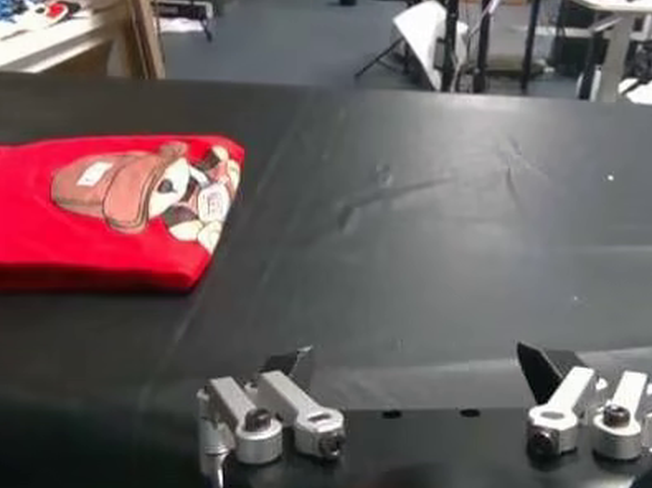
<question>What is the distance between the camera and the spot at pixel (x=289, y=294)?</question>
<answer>396 mm</answer>
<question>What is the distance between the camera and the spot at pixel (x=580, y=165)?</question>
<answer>555 mm</answer>
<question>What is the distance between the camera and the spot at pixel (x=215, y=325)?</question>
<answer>371 mm</answer>
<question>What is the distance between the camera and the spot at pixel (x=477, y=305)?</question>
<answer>376 mm</answer>
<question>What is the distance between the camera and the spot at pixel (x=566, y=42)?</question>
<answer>3584 mm</answer>
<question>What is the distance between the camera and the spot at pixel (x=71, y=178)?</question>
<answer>472 mm</answer>
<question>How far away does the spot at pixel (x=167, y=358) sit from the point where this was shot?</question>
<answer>348 mm</answer>
